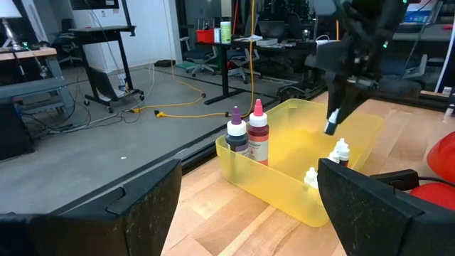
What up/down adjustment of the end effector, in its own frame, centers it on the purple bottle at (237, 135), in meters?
0.07 m down
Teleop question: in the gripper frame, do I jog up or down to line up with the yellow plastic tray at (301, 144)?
down
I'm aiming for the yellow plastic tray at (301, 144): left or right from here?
right
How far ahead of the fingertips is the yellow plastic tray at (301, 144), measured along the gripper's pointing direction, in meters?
approx. 0.33 m
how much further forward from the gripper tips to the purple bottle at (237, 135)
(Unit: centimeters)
approx. 22 cm
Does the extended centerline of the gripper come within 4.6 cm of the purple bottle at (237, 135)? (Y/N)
N
